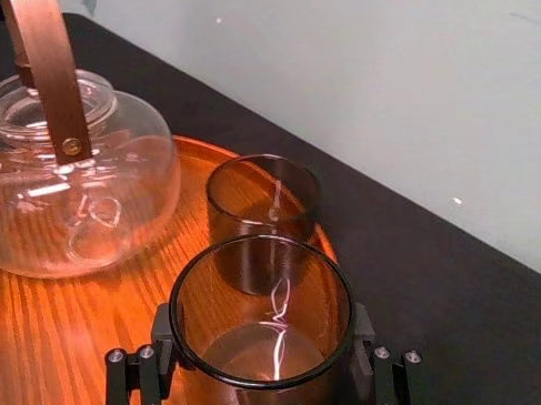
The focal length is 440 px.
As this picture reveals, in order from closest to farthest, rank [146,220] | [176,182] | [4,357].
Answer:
[4,357], [146,220], [176,182]

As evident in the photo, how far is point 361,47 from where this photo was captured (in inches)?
13.65

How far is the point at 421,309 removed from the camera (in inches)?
10.78

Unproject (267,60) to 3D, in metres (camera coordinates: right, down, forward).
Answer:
(-0.004, -0.143, 0.434)

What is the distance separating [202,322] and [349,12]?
0.269 m

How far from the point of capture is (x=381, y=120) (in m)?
0.360

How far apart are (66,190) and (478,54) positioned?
26.6 cm

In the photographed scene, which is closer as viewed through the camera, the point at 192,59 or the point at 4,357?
the point at 4,357

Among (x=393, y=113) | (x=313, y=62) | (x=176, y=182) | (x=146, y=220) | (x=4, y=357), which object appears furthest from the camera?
(x=313, y=62)

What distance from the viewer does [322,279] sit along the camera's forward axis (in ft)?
0.610

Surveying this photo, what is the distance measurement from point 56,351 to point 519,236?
1.004ft

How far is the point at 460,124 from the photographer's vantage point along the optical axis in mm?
313

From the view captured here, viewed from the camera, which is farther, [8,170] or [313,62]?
[313,62]

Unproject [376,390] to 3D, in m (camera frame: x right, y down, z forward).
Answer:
(0.035, 0.062, 0.148)

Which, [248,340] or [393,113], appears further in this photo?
[393,113]

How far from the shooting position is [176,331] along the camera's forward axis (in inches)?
6.35

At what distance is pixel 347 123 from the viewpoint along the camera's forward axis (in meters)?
0.389

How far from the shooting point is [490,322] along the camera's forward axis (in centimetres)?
27.0

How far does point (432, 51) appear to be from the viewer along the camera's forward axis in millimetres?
305

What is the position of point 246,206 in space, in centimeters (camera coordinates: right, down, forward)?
(-1.6, 0.3, 29.0)

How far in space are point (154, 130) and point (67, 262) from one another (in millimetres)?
100

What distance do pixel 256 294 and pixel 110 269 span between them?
12.2 cm

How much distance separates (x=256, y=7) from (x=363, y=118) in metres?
0.157
